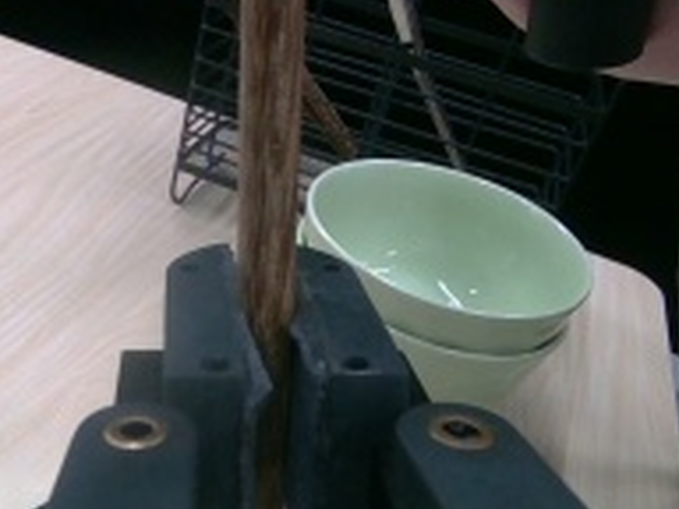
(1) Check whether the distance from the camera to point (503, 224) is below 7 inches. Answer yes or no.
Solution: no
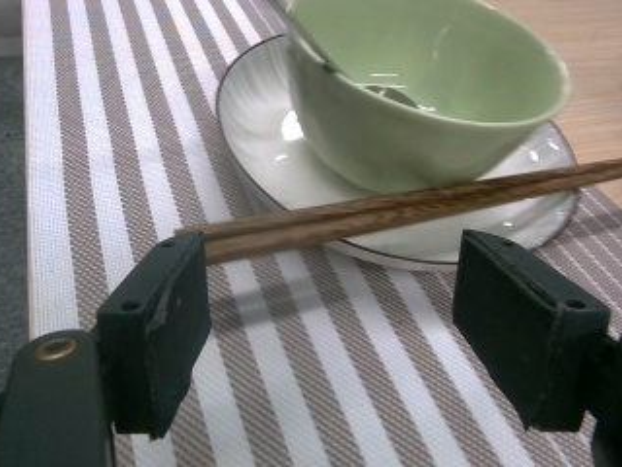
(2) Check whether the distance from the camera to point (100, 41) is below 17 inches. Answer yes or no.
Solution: yes
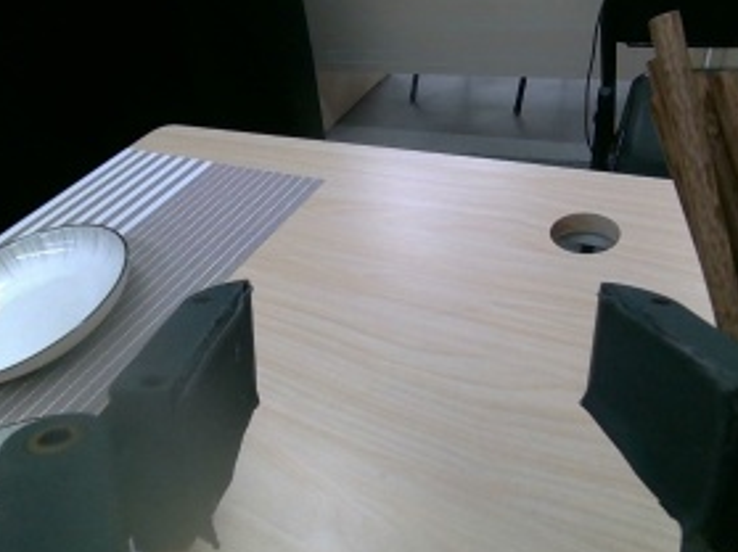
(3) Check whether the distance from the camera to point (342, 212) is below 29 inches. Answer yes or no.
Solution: yes
